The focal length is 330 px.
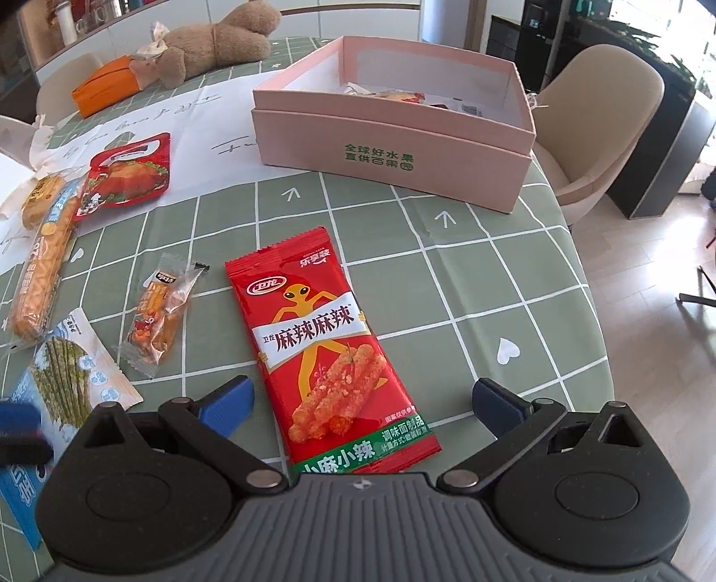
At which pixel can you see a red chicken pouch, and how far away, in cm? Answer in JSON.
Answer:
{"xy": [129, 175], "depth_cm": 23.2}

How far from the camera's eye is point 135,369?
0.144 meters

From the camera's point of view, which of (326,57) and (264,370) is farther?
(326,57)

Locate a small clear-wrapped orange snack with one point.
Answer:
[157,318]

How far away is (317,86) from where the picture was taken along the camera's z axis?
0.919ft

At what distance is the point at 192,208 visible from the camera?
224 mm

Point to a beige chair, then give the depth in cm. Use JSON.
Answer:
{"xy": [594, 116], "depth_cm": 62.4}

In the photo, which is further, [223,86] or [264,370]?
[223,86]

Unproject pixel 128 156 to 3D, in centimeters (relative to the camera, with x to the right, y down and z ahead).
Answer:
(-22.7, -14.1, 24.5)

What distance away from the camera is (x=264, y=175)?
0.795 ft

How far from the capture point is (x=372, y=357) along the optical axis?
152mm

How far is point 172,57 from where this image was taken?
0.353m

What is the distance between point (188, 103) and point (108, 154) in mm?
151

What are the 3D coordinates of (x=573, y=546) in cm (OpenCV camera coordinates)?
(3.3, 3.9, 3.4)

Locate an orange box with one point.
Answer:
(105, 90)

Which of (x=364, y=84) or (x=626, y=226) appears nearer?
(x=364, y=84)

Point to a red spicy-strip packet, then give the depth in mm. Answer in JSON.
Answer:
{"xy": [327, 348], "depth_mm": 155}

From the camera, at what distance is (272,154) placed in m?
0.239

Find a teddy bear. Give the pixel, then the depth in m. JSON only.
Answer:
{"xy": [215, 40], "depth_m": 0.375}

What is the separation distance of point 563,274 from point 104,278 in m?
0.320

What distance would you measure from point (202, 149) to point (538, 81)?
2.253 meters

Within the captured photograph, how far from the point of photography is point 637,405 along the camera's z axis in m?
0.864

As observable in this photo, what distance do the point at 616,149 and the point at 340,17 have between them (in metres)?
1.080
